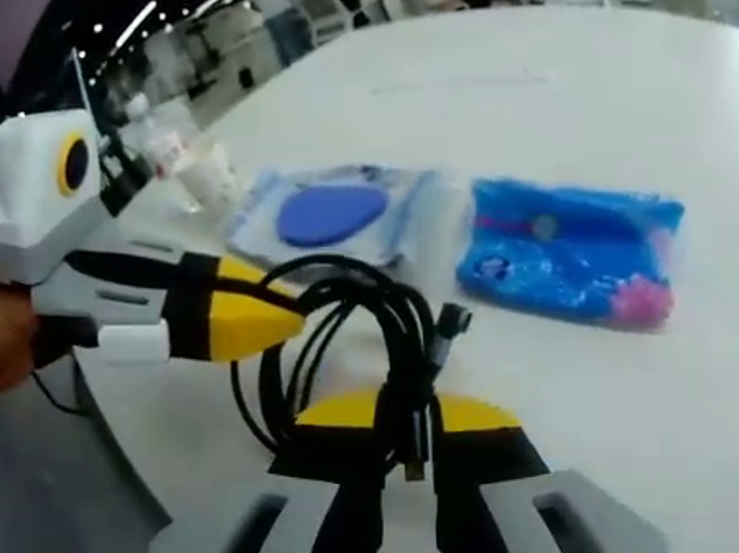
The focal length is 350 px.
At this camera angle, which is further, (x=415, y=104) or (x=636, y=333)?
(x=415, y=104)

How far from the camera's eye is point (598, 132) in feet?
0.845

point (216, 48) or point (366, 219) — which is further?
point (216, 48)

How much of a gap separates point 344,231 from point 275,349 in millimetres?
128

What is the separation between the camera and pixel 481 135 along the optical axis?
12.35 inches

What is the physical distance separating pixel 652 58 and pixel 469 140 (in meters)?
0.378

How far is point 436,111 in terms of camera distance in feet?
1.244

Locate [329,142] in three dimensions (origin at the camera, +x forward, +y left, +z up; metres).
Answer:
(0.416, 0.052, 0.168)

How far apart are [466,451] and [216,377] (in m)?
0.217

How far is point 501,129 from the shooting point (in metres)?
0.311

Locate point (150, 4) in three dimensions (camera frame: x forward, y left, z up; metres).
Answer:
(3.391, 3.639, 4.074)

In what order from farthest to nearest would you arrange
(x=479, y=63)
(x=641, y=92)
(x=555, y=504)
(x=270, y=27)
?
(x=270, y=27) → (x=479, y=63) → (x=641, y=92) → (x=555, y=504)

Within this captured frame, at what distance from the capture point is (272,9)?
2609mm

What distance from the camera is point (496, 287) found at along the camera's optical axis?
19.2 centimetres

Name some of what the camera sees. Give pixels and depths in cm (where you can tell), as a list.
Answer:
- cable (364, 283)
- blue packet (578, 255): 17.6 cm
- disc packet (331, 211): 29.8 cm

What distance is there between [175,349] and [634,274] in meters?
0.228

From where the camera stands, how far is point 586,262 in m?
0.171

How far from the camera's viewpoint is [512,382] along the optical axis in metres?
0.164
